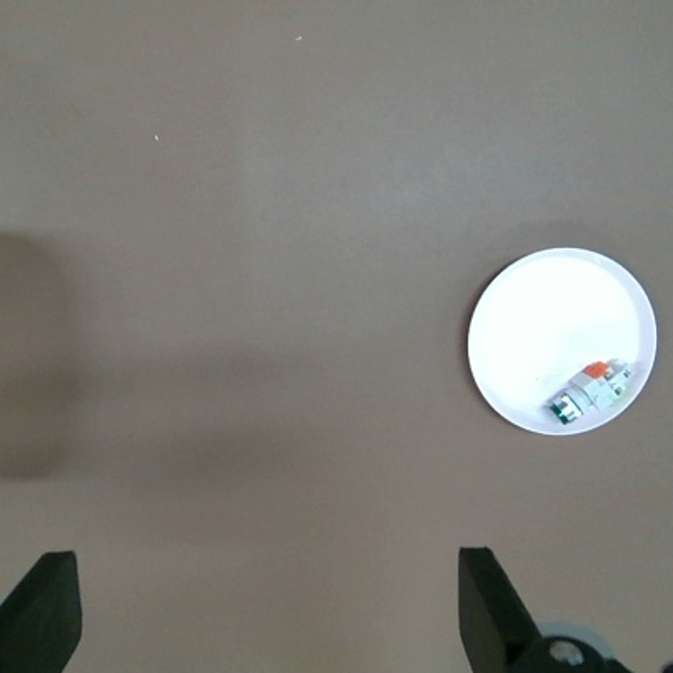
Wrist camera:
- the white plate @ (565, 309) physical width: 186 mm
